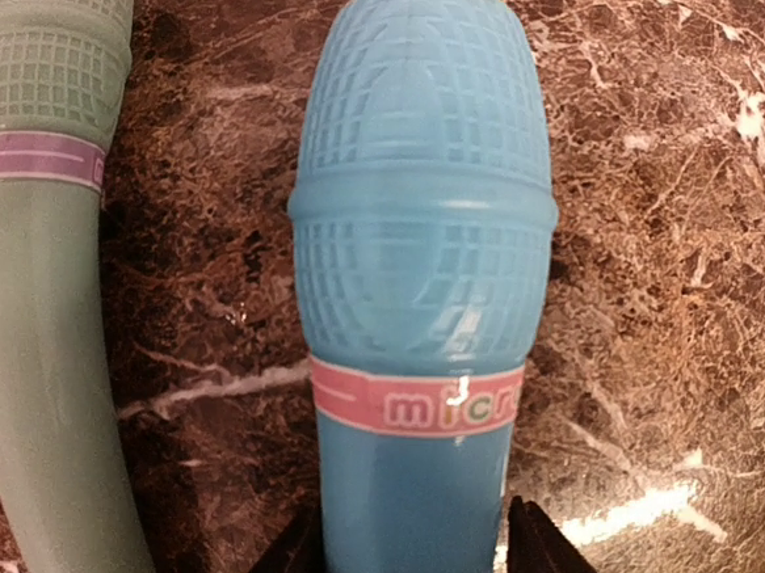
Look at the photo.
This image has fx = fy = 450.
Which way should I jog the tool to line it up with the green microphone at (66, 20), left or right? left
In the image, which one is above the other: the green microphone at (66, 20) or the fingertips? the green microphone at (66, 20)
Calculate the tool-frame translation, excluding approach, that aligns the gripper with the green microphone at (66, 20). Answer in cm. 7.0 cm to the left, 11.1 cm up
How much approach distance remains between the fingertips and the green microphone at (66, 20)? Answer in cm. around 1.3 cm
